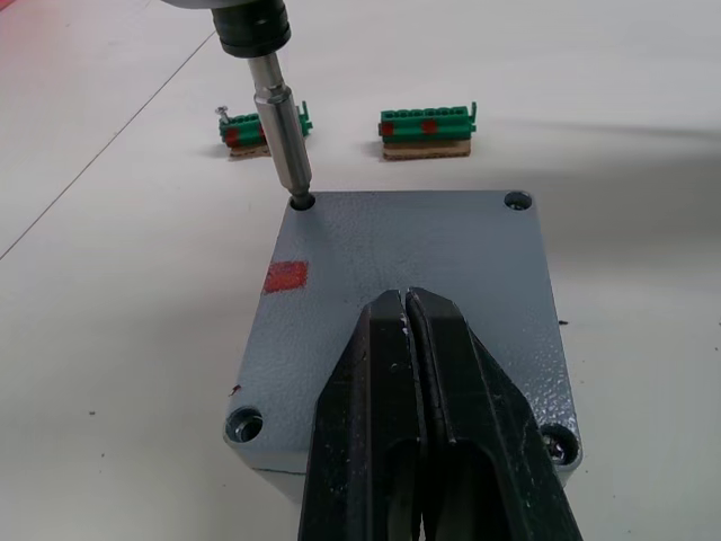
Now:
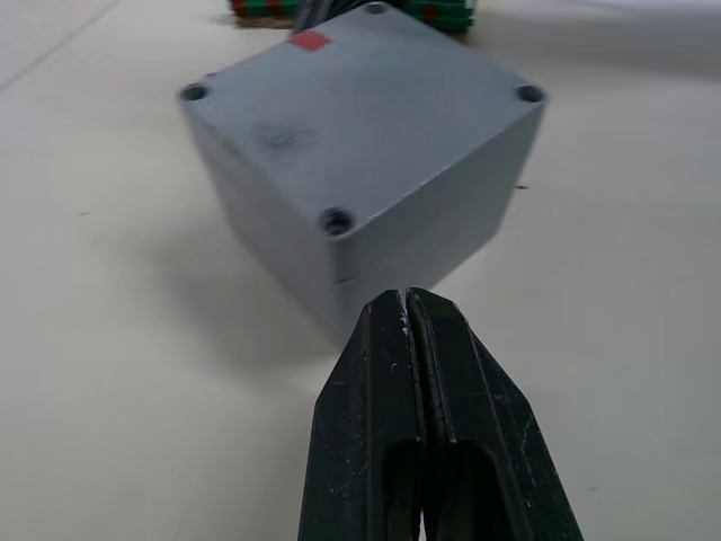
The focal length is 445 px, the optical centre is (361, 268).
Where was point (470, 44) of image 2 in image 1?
[470, 152]
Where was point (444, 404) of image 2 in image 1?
on the gripper
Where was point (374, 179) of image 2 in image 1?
hidden
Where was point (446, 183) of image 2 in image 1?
hidden
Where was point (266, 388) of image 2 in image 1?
out of view
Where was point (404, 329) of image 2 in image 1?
on the gripper
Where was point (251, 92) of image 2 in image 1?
[271, 315]
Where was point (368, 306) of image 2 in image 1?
on the gripper
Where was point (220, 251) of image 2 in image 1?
hidden
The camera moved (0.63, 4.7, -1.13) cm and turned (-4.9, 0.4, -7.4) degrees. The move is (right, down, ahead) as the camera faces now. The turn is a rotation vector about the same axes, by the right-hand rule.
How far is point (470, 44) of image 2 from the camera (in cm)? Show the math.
Same point in image 1: (470, 152)
Lens distortion: small
Corrected for the turn = (470, 152) rotated by (4.9, -0.4, 7.4) degrees = (486, 126)
Parallax in y = 126 - 44 = 82 px
Pixels from centre = 126 - 268 = -142 px
Depth = (focal length × move down - pixels from centre × move ahead) / parallax = (445 × 4.7 - (-142) × (-1.13)) / 82 = (2091.5 - 160.46) / 82 = 1931.04 / 82 = 23.5 cm
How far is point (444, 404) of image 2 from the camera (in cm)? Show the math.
Same point in image 1: it moves with the camera, so can't triangulate
Estimated depth ≈ 6.0 cm
